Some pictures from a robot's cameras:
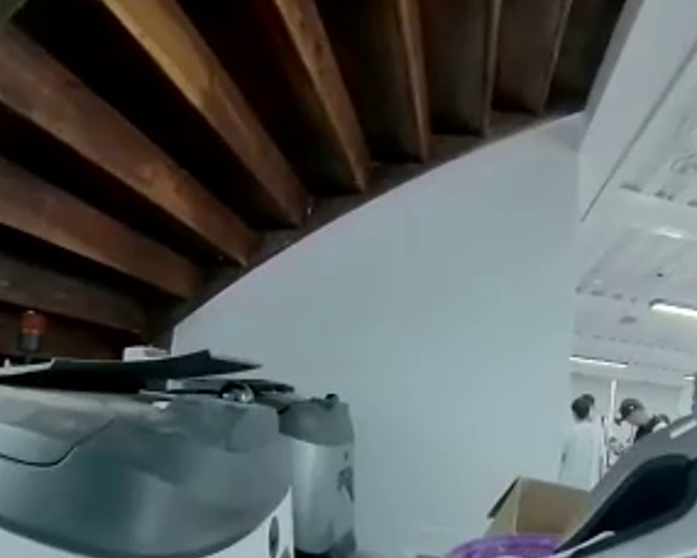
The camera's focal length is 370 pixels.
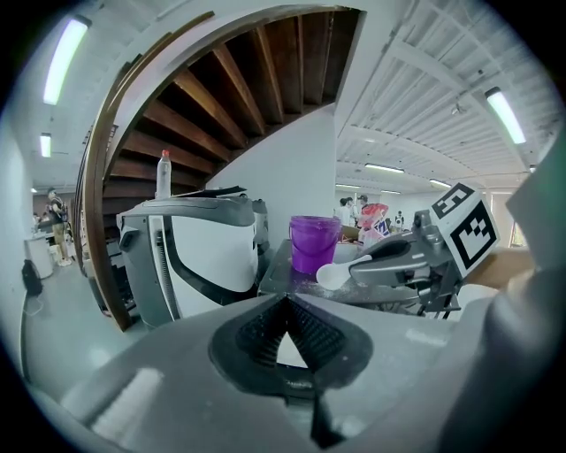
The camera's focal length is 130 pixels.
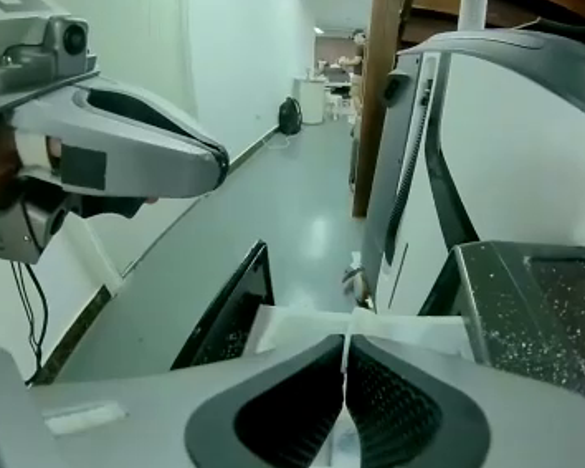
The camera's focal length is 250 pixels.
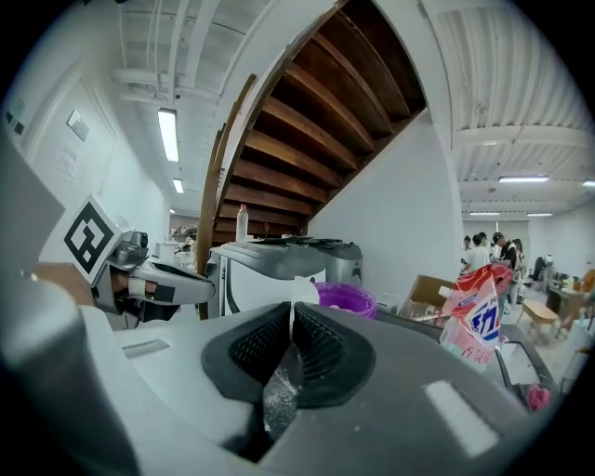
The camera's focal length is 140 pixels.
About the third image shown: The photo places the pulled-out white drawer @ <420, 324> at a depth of 0.16 m.
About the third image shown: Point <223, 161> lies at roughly 0.13 m from the camera.
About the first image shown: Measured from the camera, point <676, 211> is 1.86 m away.
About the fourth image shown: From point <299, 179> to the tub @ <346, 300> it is 1.35 m.
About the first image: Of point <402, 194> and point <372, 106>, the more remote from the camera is point <402, 194>.
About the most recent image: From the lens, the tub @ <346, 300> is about 0.33 m away.
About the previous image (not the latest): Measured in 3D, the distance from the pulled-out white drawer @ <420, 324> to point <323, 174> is 2.26 m.
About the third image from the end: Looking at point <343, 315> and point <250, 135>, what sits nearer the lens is point <343, 315>.
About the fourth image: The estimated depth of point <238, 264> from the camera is 0.57 m.
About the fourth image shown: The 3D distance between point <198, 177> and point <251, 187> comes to 2.75 m.
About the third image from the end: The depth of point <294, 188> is 1.60 m.
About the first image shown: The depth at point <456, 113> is 1.45 m.
